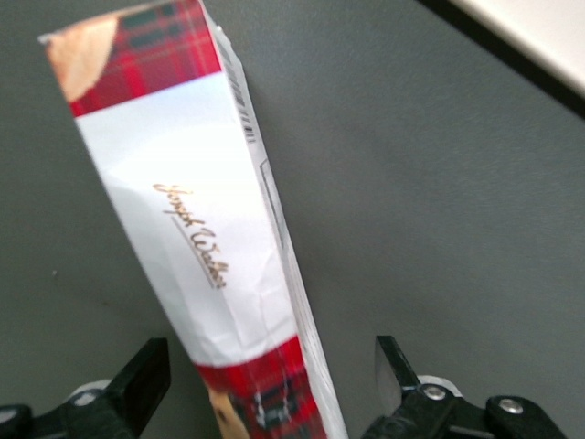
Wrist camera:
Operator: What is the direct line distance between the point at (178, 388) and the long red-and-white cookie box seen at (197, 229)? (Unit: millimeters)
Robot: 144 mm.
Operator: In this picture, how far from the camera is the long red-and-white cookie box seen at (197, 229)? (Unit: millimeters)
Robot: 89 mm.
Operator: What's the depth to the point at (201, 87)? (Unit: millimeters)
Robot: 82 mm.
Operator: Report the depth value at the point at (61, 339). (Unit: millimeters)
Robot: 185 mm.
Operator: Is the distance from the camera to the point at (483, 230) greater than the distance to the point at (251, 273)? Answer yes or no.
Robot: Yes.
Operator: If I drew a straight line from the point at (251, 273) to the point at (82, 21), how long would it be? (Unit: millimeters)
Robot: 137 mm.
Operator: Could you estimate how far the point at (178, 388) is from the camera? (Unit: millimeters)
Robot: 195 mm.
